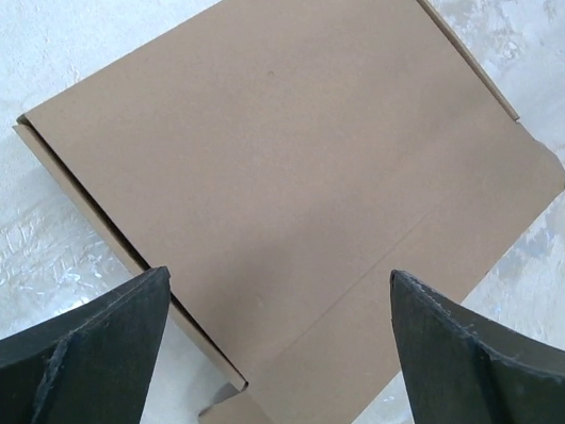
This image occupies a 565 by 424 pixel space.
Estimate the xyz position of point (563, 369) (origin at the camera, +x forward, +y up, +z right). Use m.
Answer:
(0.063, -0.025, 0.044)

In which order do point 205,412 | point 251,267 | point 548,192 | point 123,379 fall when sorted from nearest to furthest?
1. point 123,379
2. point 251,267
3. point 205,412
4. point 548,192

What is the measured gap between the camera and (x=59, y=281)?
262 millimetres

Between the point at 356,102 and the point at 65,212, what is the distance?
19.8cm

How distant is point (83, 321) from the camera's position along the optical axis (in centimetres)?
9.6

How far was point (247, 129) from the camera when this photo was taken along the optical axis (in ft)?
0.790

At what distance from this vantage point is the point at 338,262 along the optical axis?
24.1cm

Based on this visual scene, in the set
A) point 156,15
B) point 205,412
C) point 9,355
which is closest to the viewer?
point 9,355

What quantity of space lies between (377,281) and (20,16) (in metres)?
0.294

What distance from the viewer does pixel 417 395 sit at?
0.368ft

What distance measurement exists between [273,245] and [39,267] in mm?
148

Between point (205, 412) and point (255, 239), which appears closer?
point (255, 239)

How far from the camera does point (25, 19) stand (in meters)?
0.286

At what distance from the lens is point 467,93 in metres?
0.280

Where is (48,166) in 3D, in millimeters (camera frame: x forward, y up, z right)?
(216, 23, -119)

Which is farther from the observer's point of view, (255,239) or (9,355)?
(255,239)

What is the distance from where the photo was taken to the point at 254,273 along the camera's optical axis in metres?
0.228

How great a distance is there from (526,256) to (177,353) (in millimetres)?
288

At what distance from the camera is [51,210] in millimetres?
268

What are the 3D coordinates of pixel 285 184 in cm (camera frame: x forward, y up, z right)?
(24.0, 1.6, 0.2)

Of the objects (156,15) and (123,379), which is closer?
(123,379)

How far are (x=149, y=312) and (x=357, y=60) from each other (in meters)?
0.207

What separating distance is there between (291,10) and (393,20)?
7.1 centimetres
